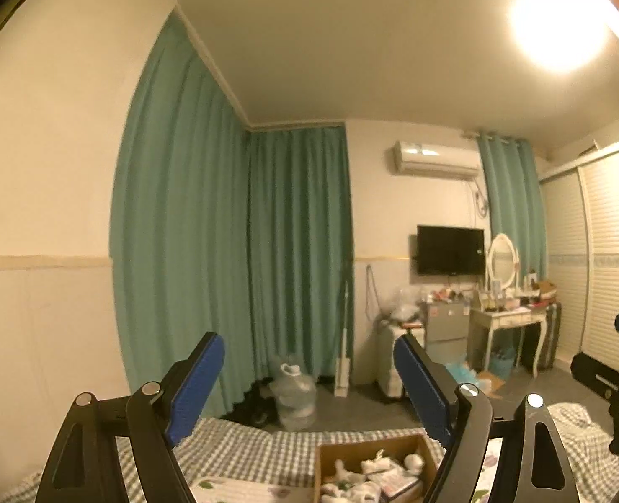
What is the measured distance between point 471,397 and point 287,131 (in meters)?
2.625

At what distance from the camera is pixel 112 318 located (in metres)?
0.603

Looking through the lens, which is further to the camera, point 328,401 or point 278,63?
point 328,401

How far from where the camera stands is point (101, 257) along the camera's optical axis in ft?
1.903

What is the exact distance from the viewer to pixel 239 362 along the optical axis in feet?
5.971

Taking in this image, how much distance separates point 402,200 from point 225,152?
5.074 ft

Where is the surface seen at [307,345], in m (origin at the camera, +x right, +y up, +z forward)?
(-0.016, -0.833, 2.196)

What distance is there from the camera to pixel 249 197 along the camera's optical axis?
2.266m

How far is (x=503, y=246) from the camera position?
6.600 feet

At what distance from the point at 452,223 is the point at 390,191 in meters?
0.666

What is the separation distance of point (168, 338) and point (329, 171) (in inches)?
75.04

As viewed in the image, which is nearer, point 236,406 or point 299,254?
point 236,406

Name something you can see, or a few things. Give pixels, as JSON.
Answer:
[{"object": "open cardboard box", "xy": [323, 476]}]

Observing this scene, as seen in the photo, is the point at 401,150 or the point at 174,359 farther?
the point at 401,150

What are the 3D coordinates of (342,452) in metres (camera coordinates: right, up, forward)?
(0.066, -0.392, 0.389)

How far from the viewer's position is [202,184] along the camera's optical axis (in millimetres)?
1404

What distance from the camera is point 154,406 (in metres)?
0.061

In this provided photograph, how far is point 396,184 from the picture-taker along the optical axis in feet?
7.280
